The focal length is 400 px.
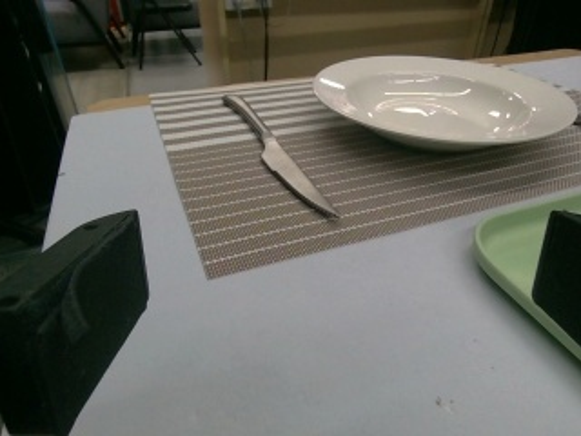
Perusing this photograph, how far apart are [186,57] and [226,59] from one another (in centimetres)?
187.4

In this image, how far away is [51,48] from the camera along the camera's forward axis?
1263 mm

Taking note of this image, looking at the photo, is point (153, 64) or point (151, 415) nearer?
point (151, 415)

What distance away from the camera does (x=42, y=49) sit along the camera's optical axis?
3.974ft

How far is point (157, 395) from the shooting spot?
5.99 inches

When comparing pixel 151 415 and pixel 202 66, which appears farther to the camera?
pixel 202 66

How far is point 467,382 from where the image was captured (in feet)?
0.510

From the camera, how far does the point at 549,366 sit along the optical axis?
0.161m

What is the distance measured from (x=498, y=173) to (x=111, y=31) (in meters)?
3.583

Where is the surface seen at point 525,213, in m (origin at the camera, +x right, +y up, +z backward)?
(0.139, 0.003, -0.230)

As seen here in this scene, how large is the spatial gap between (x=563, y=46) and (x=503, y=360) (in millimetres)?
1595

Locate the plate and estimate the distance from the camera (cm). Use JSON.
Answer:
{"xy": [443, 99], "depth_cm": 38.8}

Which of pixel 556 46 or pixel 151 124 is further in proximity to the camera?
pixel 556 46

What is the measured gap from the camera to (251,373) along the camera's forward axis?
0.523 ft

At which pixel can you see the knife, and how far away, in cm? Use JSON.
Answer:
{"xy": [280, 155], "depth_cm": 30.5}

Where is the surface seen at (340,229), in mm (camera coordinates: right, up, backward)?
(30, -7, -235)

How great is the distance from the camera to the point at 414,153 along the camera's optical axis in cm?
31.4

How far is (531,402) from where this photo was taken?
0.486 ft

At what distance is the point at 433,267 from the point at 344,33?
1.590 m
